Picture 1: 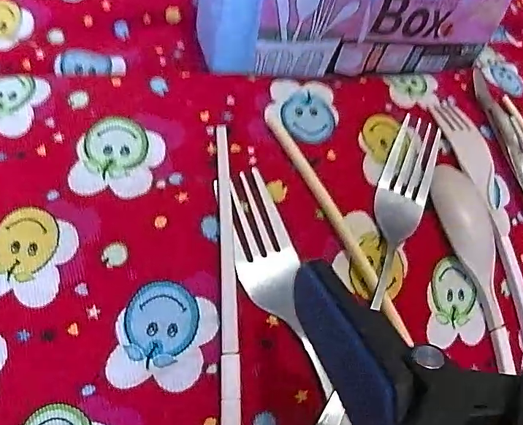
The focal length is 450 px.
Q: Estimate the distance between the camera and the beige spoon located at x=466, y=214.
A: ~18.8 centimetres
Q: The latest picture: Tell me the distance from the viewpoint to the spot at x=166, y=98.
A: ~19.1 centimetres
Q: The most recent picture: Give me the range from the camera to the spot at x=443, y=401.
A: ~7.1 centimetres
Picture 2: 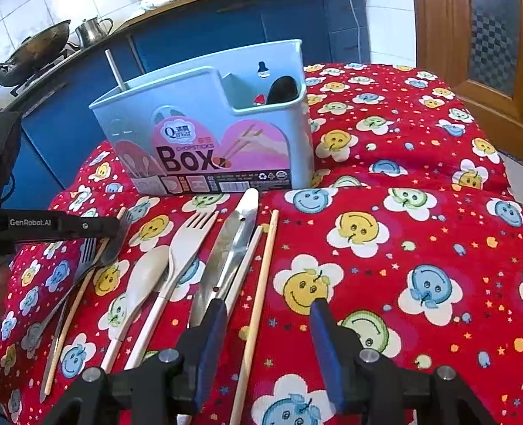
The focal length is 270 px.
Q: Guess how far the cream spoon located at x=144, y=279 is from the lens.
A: ~16.9 centimetres
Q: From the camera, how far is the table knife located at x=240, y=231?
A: ~18.0 centimetres
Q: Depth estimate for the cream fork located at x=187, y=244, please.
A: ~18.3 centimetres
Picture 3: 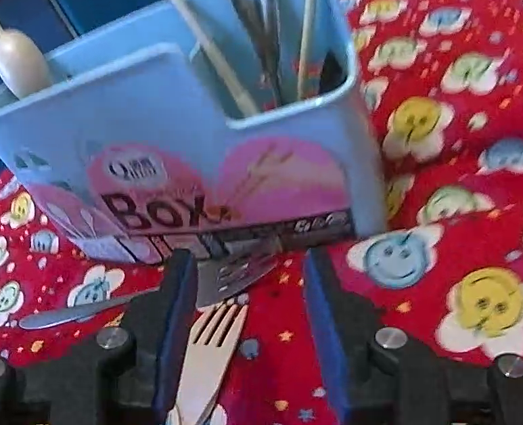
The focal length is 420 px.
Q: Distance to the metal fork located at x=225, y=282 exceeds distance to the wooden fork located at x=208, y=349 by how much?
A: ~3.0 centimetres
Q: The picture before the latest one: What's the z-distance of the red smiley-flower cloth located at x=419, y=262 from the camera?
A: ~13.8 centimetres
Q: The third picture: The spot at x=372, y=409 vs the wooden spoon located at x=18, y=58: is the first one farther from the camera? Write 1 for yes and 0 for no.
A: 0
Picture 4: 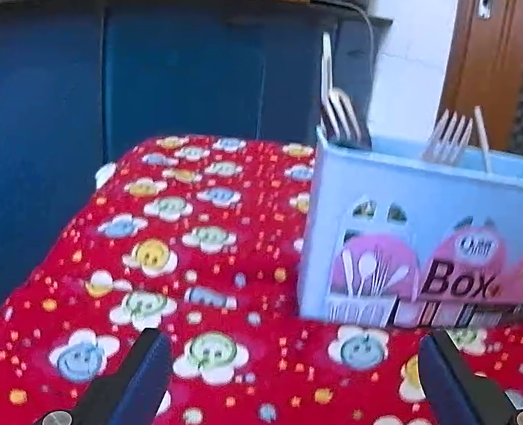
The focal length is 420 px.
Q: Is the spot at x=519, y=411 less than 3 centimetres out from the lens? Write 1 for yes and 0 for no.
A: 0
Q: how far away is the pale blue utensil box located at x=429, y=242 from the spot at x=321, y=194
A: ~7.0 centimetres
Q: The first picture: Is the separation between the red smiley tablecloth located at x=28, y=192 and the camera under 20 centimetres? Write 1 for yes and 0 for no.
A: 1
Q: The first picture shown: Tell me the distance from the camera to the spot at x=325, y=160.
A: ~19.2 centimetres
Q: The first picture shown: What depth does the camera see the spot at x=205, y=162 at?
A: ~17.9 centimetres
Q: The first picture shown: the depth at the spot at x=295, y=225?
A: ~17.7 centimetres
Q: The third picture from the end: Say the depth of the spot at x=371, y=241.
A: ~15.8 centimetres
